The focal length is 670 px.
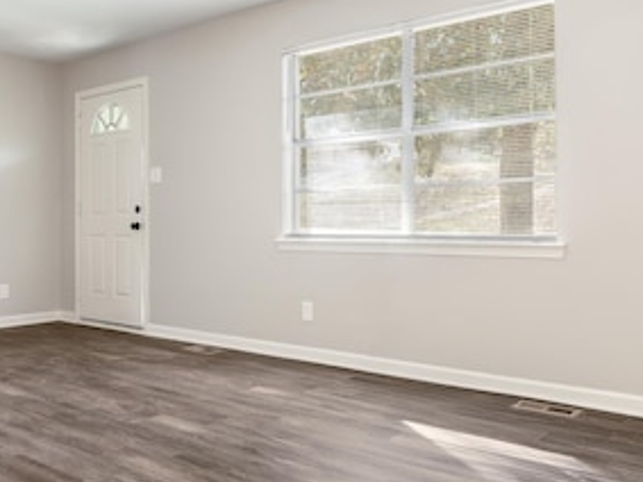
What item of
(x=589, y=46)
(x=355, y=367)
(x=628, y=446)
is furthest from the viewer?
(x=355, y=367)

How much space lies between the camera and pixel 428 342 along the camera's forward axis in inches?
166

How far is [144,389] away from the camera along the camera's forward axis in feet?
12.6

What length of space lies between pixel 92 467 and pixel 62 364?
207 centimetres

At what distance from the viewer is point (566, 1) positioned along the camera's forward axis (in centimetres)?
373

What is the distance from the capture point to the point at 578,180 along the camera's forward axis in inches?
146

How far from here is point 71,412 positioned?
3328 mm

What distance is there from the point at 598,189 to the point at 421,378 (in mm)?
1489

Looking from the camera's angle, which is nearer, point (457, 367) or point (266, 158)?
point (457, 367)

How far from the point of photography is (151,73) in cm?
571

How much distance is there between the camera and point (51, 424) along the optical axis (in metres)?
3.13

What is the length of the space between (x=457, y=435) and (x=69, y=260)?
4619mm

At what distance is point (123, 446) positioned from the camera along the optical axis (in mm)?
2837

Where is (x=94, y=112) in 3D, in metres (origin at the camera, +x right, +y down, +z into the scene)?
(-2.19, -1.22, 6.24)

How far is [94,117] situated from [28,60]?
35.1 inches

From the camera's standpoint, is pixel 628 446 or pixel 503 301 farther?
pixel 503 301

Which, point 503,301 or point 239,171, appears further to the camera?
point 239,171

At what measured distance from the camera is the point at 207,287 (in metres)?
5.34

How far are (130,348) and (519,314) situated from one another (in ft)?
9.37

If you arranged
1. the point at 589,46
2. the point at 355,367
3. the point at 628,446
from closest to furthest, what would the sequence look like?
the point at 628,446
the point at 589,46
the point at 355,367

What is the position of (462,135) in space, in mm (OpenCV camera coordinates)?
(805, -620, 4094)

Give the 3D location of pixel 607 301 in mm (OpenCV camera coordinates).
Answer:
(1431, 308, 3625)

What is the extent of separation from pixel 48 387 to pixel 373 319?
2.06 metres
